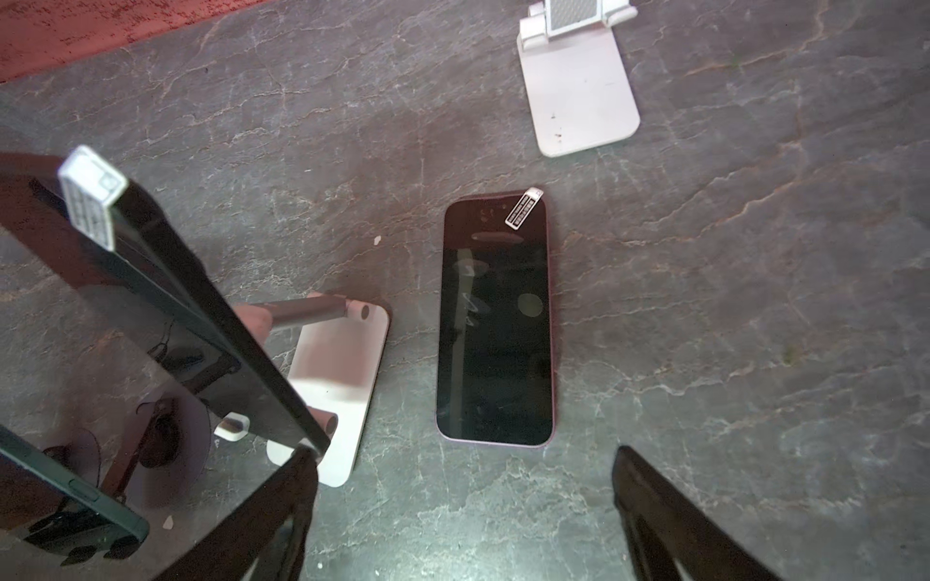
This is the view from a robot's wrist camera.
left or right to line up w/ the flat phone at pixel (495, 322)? right
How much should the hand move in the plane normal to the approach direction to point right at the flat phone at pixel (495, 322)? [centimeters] right 2.2, then down 2.4
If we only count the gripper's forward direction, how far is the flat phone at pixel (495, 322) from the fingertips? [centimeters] 11.2
